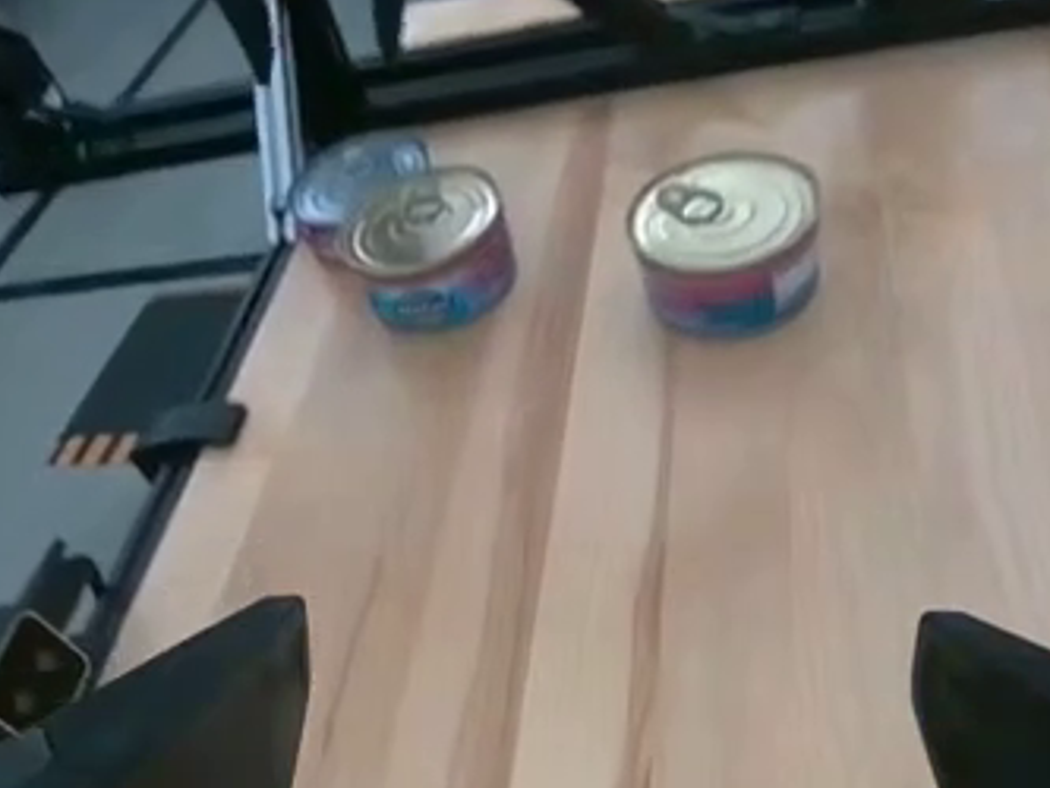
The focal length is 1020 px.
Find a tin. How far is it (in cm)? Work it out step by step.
Pixel: (723, 215)
Edges: (635, 245), (815, 245)
Span in the image = 815 − 635 = 180 px
Physical span ≈ 7.6 cm
Distance = focal length × physical span ÷ span in the image = 1020 × 7.6 ÷ 180 = 43.1 cm
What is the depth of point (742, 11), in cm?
62.3
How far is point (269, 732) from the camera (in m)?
0.09
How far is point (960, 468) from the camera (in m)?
0.38
